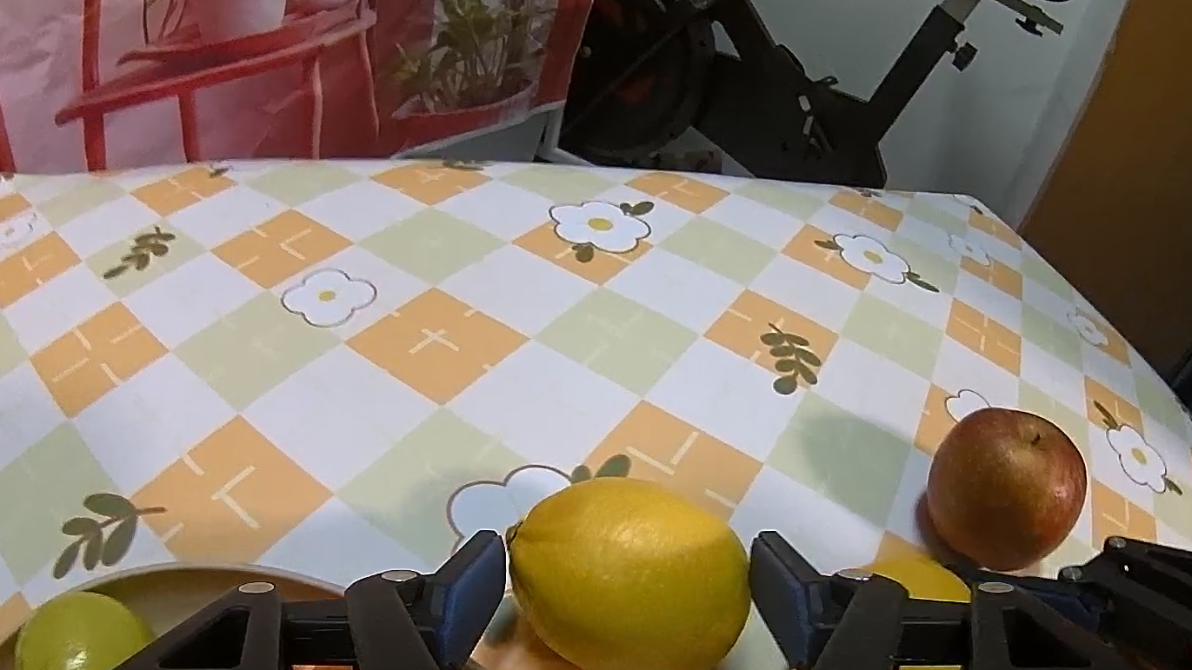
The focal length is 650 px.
Can you estimate how wide the lemon seen at (629, 580) actually is?
5.7 centimetres

Depth estimate for the black exercise bike, please.
121.7 centimetres

Tell me the distance from the viewpoint to the red apple.
19.9 centimetres

